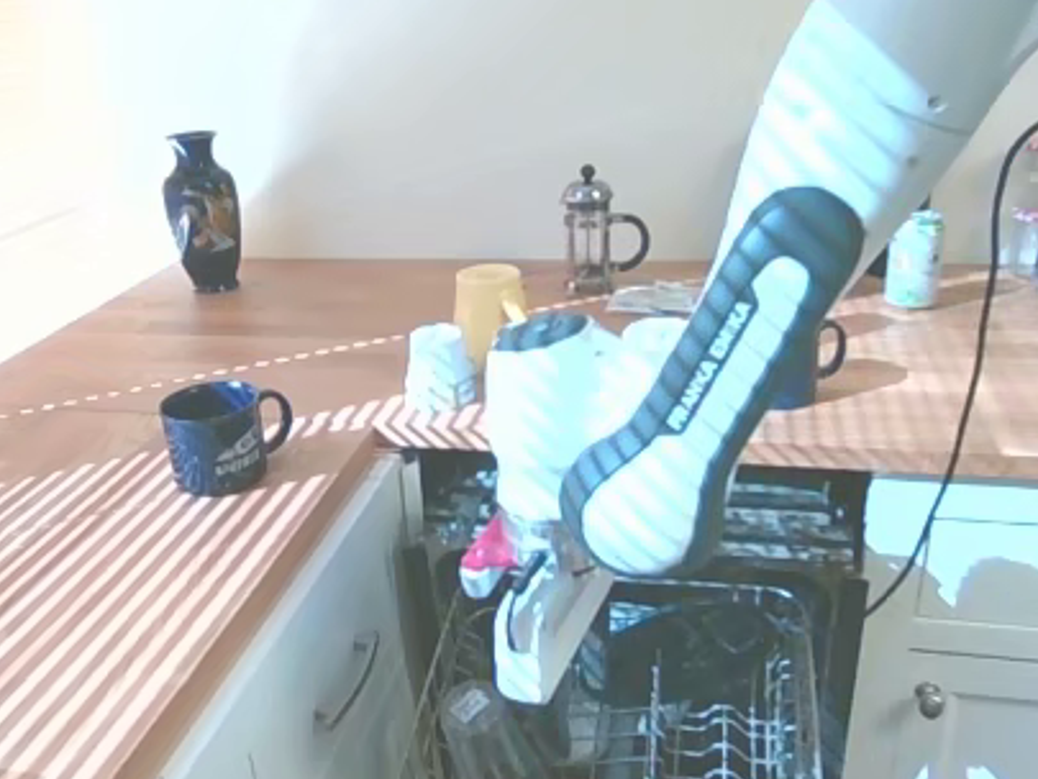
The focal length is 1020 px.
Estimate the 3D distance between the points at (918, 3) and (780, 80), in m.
0.081
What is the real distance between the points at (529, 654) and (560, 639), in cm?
4.2
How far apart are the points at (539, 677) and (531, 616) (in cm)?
4.5
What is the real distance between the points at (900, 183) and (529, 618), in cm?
36.6
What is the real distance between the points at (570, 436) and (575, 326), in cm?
7.5
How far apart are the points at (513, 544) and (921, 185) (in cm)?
36.5
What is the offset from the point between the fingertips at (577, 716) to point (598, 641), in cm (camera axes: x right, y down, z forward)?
1.8, -6.0, 0.8
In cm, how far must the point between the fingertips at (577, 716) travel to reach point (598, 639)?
6.5
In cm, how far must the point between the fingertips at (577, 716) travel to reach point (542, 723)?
6.6
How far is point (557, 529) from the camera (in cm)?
72.5
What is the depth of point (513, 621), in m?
0.703
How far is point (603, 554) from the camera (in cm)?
61.5
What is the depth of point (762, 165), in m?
0.554
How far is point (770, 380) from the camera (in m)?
0.555
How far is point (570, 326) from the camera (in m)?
0.697
